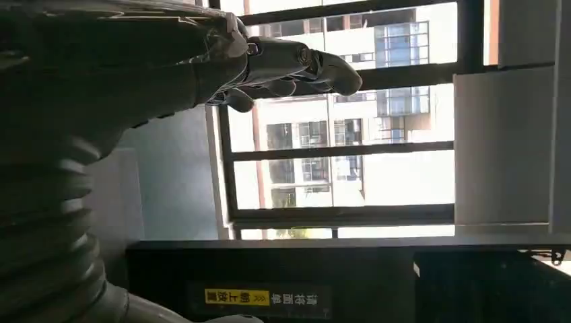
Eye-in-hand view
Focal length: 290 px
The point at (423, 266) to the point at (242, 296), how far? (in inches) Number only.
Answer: 8.9
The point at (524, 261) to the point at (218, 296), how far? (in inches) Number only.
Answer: 14.5
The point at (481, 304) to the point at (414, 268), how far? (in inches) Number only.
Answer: 3.1
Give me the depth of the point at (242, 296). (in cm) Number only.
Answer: 37.8
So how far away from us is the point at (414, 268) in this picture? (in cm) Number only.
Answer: 33.1
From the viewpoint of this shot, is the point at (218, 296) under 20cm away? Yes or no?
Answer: No.
